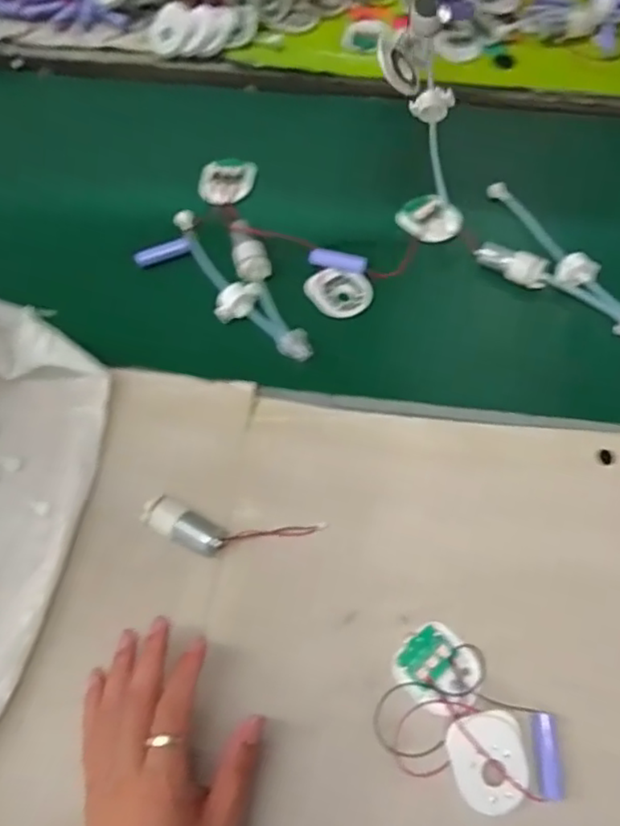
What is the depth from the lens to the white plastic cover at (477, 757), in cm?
40.2
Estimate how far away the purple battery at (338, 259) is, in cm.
58.3
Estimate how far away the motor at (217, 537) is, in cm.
46.2
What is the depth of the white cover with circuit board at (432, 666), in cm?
42.8
